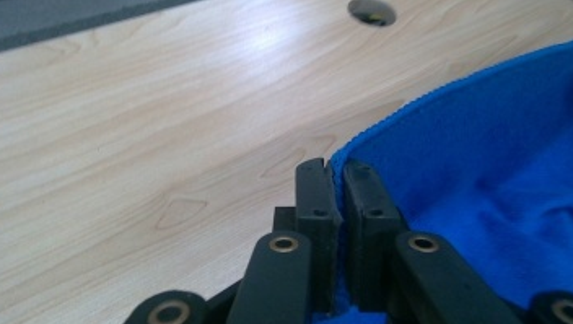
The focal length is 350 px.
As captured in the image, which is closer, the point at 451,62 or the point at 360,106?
the point at 360,106

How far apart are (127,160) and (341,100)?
15.6 cm

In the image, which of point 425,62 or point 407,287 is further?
point 425,62

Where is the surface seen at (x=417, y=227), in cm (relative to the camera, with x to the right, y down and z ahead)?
(7.9, 3.9, 21.0)

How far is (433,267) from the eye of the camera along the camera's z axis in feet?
0.206

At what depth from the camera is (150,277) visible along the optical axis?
183mm

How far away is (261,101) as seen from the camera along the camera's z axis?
262 millimetres

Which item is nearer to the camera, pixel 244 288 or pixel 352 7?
pixel 244 288

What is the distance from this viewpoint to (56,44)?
27.4cm

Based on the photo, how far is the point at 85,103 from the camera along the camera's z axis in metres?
0.245

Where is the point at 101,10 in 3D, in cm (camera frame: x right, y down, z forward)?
(-62.8, -51.5, 122.3)

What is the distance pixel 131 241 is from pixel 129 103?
0.340 feet

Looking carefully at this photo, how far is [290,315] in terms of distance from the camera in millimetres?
54

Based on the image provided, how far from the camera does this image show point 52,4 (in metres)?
1.213

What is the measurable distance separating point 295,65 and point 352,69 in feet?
0.156

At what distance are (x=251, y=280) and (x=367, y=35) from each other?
1.002 feet

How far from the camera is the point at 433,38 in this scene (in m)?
0.332

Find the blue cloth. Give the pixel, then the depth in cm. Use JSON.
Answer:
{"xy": [520, 175], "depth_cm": 23.9}
